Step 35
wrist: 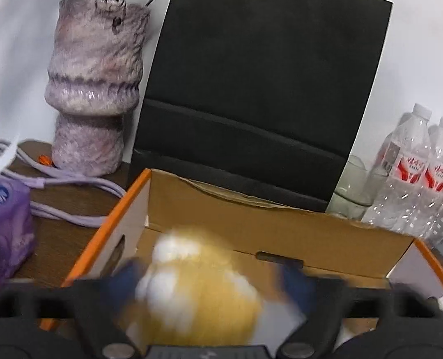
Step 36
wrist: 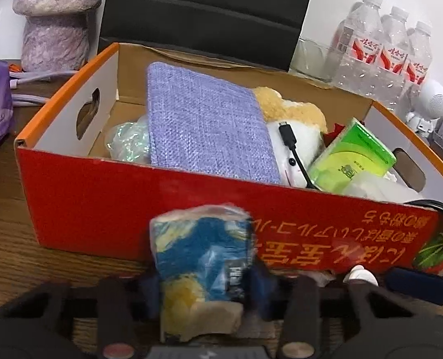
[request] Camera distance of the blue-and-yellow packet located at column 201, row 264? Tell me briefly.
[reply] I'd estimate 127 mm.
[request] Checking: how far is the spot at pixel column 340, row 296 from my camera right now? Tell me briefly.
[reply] The depth is 90 mm.
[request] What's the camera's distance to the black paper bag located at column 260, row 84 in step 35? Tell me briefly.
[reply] About 338 mm from the camera.
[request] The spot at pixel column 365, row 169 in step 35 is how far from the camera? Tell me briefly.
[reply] 481 mm.
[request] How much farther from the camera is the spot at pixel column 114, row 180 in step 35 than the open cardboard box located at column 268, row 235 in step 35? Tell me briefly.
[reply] Looks like 87 mm.
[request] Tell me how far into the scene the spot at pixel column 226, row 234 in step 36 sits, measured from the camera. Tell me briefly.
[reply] 131 mm from the camera.
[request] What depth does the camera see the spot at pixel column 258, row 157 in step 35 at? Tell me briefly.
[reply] Somewhere near 367 mm.
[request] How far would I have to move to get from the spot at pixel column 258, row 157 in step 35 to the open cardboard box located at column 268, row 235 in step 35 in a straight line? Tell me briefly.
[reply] They're about 97 mm apart.
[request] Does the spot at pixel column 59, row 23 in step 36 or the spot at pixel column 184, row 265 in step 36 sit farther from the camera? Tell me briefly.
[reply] The spot at pixel column 59, row 23 in step 36 is the more distant one.
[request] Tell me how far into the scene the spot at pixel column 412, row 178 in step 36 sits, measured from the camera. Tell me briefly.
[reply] Roughly 284 mm from the viewpoint.
